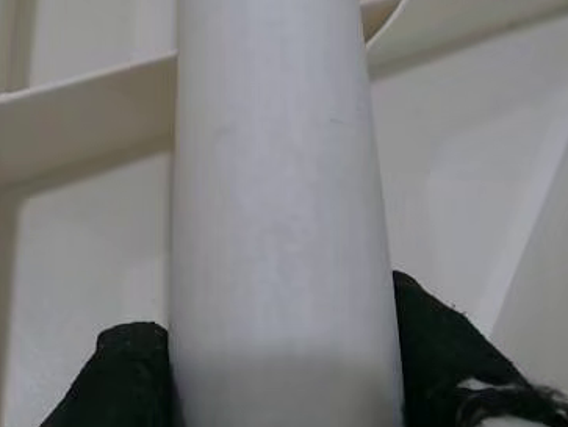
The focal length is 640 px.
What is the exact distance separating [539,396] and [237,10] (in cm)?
7.1

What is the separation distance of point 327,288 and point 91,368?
3.2cm

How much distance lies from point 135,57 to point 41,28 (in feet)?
0.066

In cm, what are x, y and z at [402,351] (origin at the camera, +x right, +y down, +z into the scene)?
(1.5, 1.8, 8.1)

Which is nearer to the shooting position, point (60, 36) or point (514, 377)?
point (514, 377)

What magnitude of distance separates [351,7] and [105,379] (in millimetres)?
71

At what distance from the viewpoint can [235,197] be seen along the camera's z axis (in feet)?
0.289

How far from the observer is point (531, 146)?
0.522ft

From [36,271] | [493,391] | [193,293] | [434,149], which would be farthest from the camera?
[434,149]

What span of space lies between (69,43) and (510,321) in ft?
0.360

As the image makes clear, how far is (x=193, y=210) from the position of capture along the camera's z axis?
0.300ft

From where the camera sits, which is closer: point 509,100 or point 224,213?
point 224,213

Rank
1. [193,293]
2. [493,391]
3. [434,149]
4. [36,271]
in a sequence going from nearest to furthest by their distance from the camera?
[493,391] → [193,293] → [36,271] → [434,149]

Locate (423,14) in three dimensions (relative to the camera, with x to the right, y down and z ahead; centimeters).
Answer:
(3.0, -4.3, 14.4)

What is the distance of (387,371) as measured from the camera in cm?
7.8

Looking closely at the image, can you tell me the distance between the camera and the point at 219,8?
0.342 ft

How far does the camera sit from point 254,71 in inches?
3.81

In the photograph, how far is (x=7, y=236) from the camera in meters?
0.115

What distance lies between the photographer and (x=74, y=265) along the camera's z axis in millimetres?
117

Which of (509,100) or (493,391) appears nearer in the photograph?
(493,391)

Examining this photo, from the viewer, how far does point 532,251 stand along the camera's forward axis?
14.5cm

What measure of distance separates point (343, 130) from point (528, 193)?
0.077 meters

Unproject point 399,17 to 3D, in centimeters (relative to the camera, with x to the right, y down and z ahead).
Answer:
(2.4, -4.1, 14.0)
